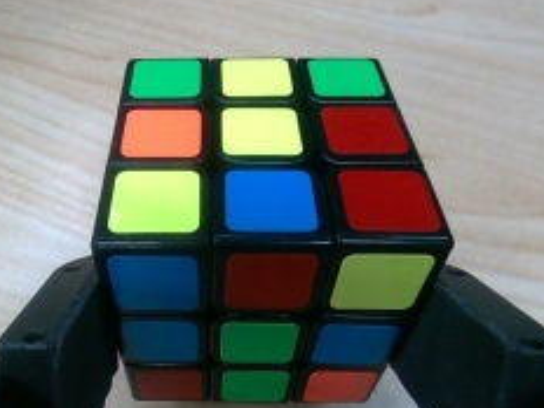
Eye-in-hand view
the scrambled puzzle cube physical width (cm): 5.0
